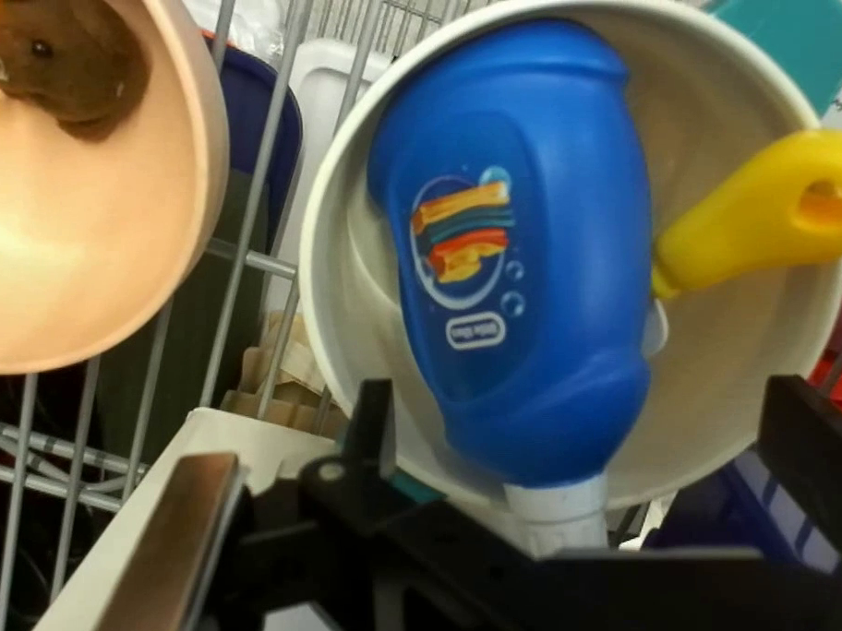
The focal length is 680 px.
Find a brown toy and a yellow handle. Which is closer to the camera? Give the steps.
Brown toy: pixel (68, 65), depth ≈ 16.7 cm
Yellow handle: pixel (775, 212), depth ≈ 13.9 cm
Compare the depths: 13.9 < 16.7
Answer: yellow handle
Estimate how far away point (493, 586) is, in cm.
8.1
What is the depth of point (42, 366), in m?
0.17
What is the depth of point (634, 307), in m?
0.15
